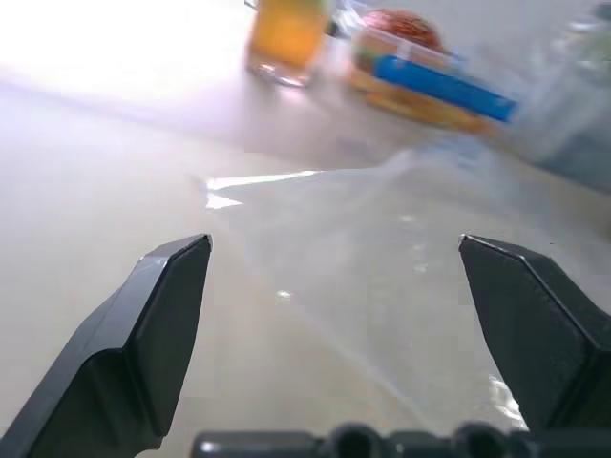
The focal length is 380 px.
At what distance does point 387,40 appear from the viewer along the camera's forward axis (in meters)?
0.334

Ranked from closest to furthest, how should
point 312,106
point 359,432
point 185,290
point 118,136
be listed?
point 359,432 < point 185,290 < point 118,136 < point 312,106

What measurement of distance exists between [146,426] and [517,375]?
0.074m

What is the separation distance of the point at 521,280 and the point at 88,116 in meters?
0.216

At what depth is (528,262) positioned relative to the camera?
0.076m

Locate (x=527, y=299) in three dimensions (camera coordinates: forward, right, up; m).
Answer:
(0.074, 0.044, -0.014)

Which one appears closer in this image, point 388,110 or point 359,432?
point 359,432

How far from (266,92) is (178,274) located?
0.258m

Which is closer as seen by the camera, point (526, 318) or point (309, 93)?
point (526, 318)

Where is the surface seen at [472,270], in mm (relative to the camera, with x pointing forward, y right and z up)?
(99, 44, -10)

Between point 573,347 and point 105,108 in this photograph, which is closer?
point 573,347

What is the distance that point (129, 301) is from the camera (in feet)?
0.216

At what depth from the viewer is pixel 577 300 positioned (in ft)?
0.218

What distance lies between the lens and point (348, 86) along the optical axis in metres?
0.379

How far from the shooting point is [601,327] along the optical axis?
61mm

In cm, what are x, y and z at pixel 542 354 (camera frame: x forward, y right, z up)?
(6.9, 4.4, -2.3)

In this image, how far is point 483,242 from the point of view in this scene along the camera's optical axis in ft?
0.306

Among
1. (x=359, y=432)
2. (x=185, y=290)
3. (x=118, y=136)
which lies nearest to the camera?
(x=359, y=432)

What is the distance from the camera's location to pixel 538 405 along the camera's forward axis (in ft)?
0.229

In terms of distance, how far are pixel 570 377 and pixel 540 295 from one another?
0.015 metres

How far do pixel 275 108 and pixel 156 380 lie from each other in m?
0.255

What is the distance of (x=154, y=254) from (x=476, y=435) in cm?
6.9

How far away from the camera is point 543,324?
69 millimetres
